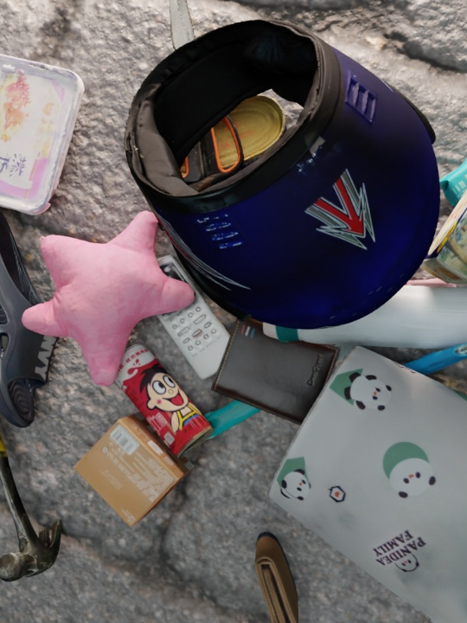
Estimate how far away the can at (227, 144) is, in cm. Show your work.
Endpoints: (189, 181), (279, 104)
Actual size ≈ 13.7 cm
Apparent size = sqrt((279 - 189)^2 + (181 - 104)^2) = 118 px
Focal length ≈ 790 px
Distance from the camera = focal length * actual size / apparent size = 790 * 13.7 / 118 = 91.7 cm
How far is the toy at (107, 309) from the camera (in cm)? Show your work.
Endpoints: (154, 214), (37, 332)
Actual size ≈ 18.8 cm
Apparent size = sqrt((154 - 37)^2 + (332 - 214)^2) = 166 px
Distance from the camera = focal length * actual size / apparent size = 790 * 18.8 / 166 = 89.5 cm
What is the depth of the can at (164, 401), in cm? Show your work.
Endpoints: (124, 352), (197, 444)
Actual size ≈ 13.5 cm
Apparent size = sqrt((197 - 124)^2 + (444 - 352)^2) = 117 px
Distance from the camera = focal length * actual size / apparent size = 790 * 13.5 / 117 = 91.2 cm
